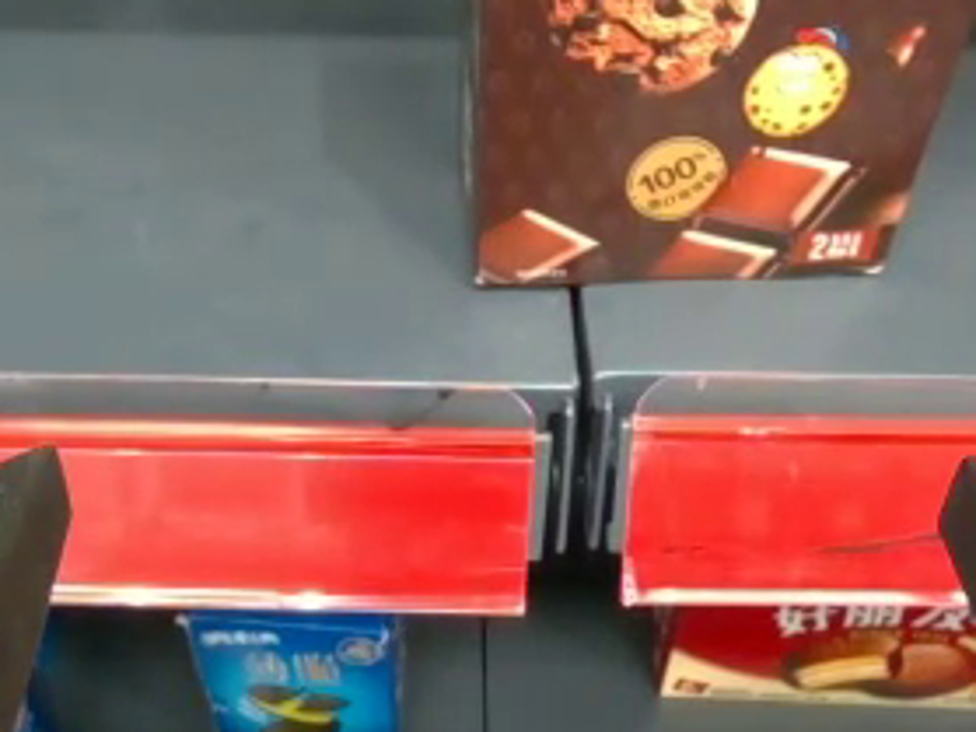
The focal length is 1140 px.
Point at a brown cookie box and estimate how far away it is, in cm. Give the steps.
Pixel: (739, 71)
Edges: (470, 91), (946, 91)
Span in pixels = 946 - 470 = 476 px
True span ~ 9.7 cm
Depth = focal length * true span / span in pixels = 1140 * 9.7 / 476 = 23.2 cm
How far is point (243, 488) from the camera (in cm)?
24.2
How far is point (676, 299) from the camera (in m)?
0.25
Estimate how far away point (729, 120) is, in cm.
23.1
